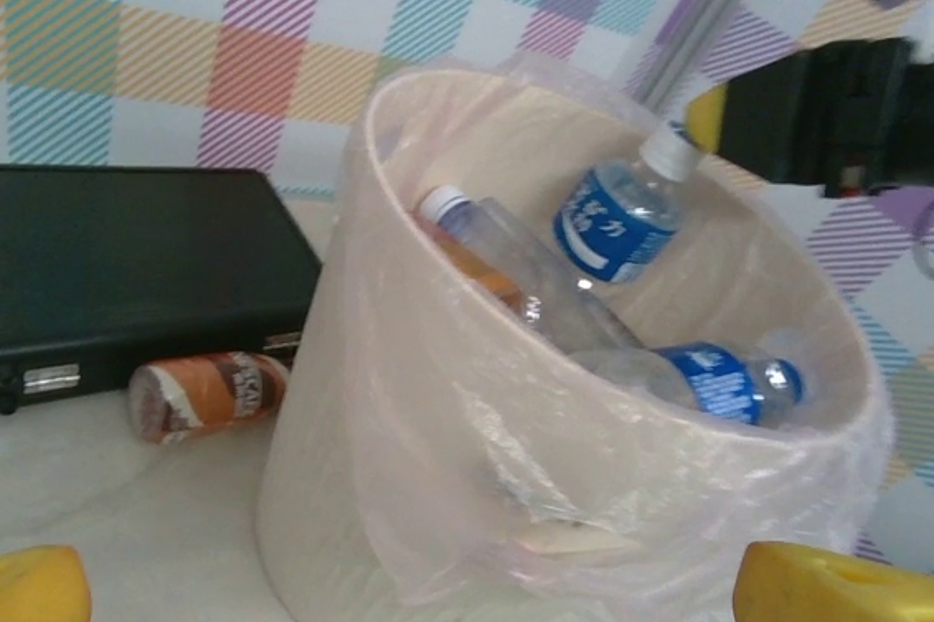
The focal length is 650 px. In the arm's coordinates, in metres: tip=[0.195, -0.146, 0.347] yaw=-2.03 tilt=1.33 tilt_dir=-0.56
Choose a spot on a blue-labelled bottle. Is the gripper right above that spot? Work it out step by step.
Blue-labelled bottle: pixel (621, 221)
Going straight down, the gripper lands: below the image
Gap right in the image ≈ 0.157 m
Gap up in the image ≈ 0.276 m
Image right, in the arm's axes = (cos(yaw), sin(yaw)) = (cos(-2.03), sin(-2.03)) = (-0.443, -0.896)
Image up, in the arm's axes = (-sin(yaw), cos(yaw)) = (0.896, -0.443)
Move = gap right * image right + gap up * image up = 0.157 * (-0.443, -0.896) + 0.276 * (0.896, -0.443) = (0.178, -0.263) m
Target = tip + move = (0.195, -0.146) + (0.178, -0.263) = (0.373, -0.409) m
Length of the move = sqrt(0.178^2 + (-0.263)^2) = 0.318 m
Lined up (within 0.02 m)? 0.318 >= 0.02, so no
